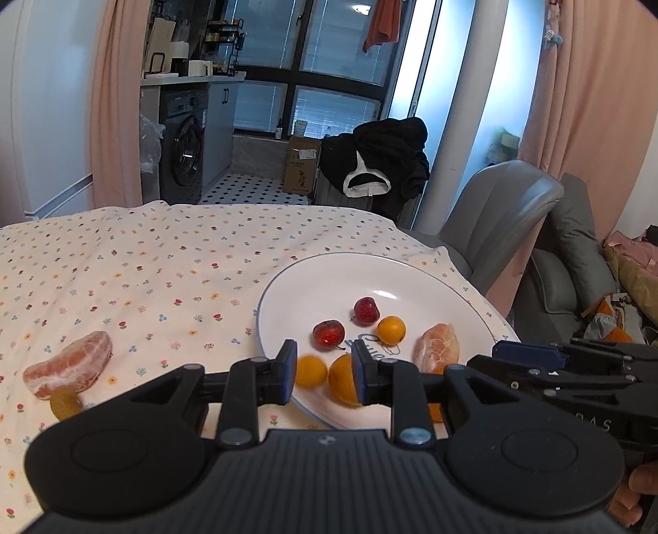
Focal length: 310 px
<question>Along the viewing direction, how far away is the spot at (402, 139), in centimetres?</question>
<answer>From where the picture was taken, the spot at (402, 139) is about 109.3 cm away.</answer>
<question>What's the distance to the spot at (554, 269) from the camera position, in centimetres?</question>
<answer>The spot at (554, 269) appears at a camera distance of 101.2 cm.</answer>
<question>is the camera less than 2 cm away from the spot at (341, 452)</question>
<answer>No.</answer>
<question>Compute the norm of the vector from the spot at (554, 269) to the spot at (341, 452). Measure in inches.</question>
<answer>As the crow flies, the spot at (554, 269) to the spot at (341, 452) is 53.1 in.</answer>
